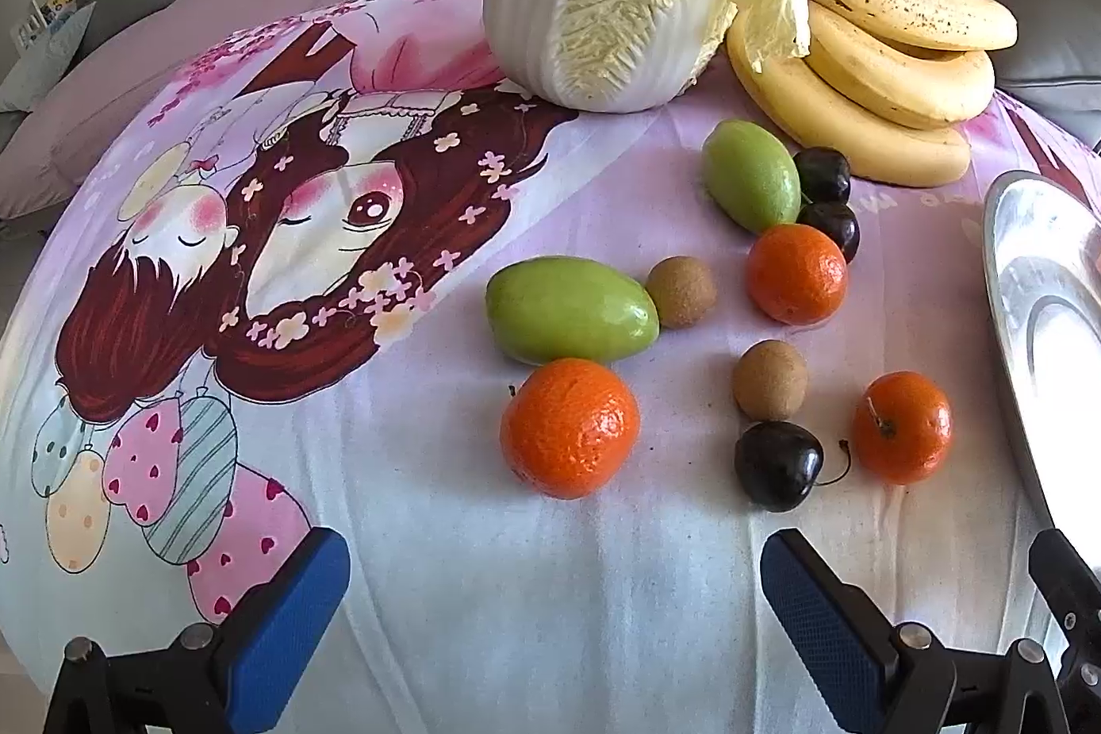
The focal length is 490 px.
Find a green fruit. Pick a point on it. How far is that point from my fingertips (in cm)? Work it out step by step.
Where the fingertips would meet: pixel (551, 519), depth ~ 13.1 cm
Green fruit: pixel (552, 308), depth ~ 14.5 cm
Ahead = object depth - fingertip depth = 14.5 - 13.1 = 1.4 cm
Right of the fingertips ~ 0.0 cm
Down from the fingertips ~ -6.0 cm
Distance = sqrt(ahead**2 + right**2 + down**2) = sqrt(1.4**2 + 0.0**2 + (-6.0)**2) = 6.2 cm
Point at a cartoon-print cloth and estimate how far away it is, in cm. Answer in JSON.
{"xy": [247, 347], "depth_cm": 18.2}
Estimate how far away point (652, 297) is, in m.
0.158
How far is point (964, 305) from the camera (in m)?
0.162
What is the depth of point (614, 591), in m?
0.138
